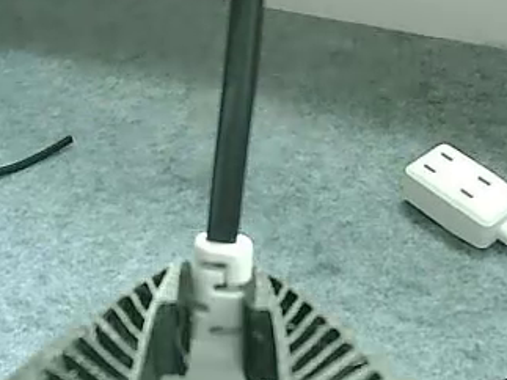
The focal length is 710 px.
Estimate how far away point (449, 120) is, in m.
0.39
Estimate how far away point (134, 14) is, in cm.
54.0
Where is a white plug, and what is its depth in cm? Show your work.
Position in the image: (446, 184)
Opposite edges: (444, 227), (486, 168)
Size in pixels = √((486 - 444)² + (227 - 168)²) = 72 px
Actual size ≈ 3.3 cm
Depth = focal length × actual size / size in pixels = 710 × 3.3 / 72 = 32.5 cm
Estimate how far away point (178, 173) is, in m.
0.38
